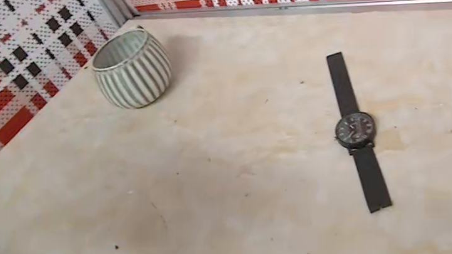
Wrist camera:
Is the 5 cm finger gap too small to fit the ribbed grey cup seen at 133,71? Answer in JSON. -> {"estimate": true}
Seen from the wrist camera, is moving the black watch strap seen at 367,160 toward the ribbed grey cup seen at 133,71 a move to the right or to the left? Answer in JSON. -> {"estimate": "left"}
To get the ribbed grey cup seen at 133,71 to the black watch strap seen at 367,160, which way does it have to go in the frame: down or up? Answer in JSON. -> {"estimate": "down"}
